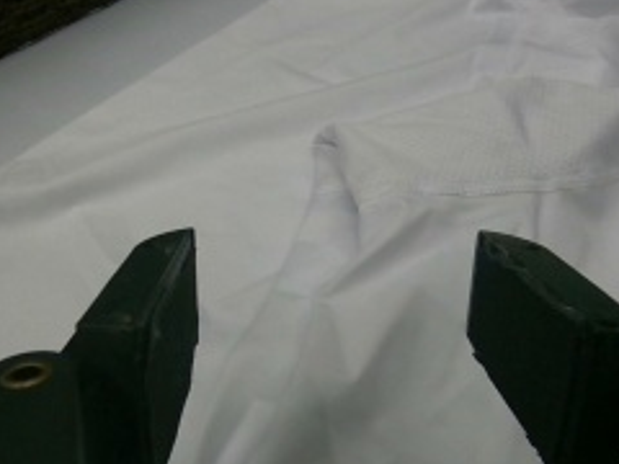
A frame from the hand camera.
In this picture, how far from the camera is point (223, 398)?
Roughly 162 millimetres.
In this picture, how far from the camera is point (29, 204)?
Roughly 221 millimetres.
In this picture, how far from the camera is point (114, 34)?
Roughly 315 millimetres.
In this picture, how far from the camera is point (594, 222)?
Roughly 204 millimetres.
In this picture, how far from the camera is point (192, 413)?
Roughly 161 millimetres.
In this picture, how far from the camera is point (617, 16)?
Roughly 299 millimetres.
